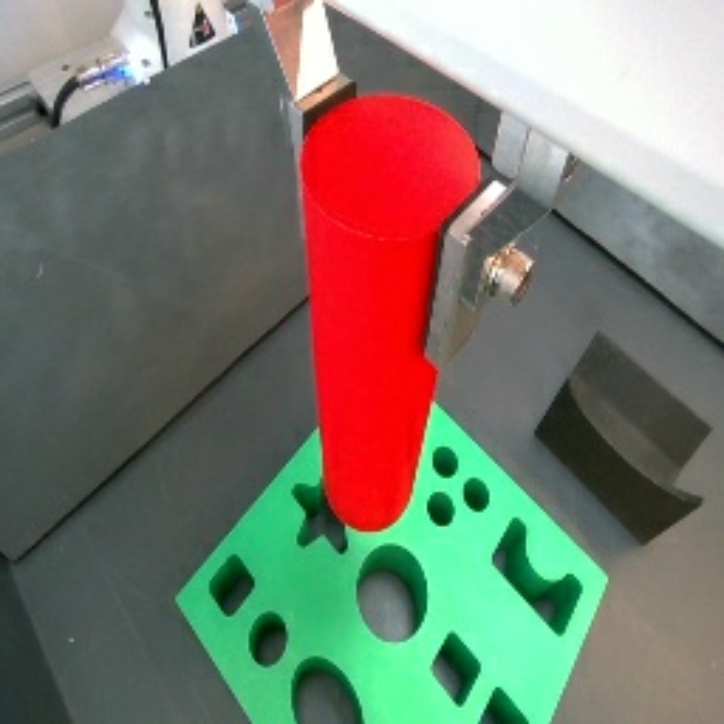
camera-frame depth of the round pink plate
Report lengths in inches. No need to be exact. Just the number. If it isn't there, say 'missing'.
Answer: missing
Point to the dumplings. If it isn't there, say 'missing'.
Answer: missing
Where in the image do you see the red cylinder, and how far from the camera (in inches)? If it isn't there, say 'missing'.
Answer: (377,298), 5 inches
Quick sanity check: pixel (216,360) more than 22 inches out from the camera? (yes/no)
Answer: no
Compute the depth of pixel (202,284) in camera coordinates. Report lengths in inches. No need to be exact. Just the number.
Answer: 17
